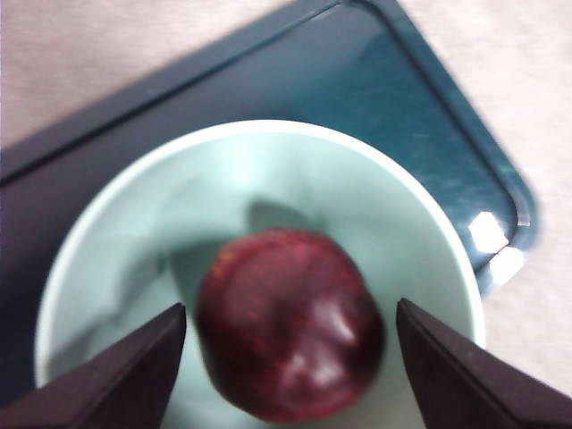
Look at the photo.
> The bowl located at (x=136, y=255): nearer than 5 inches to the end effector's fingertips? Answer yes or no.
Yes
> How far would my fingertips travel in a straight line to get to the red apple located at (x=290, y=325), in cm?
Estimated at 1.6 centimetres.
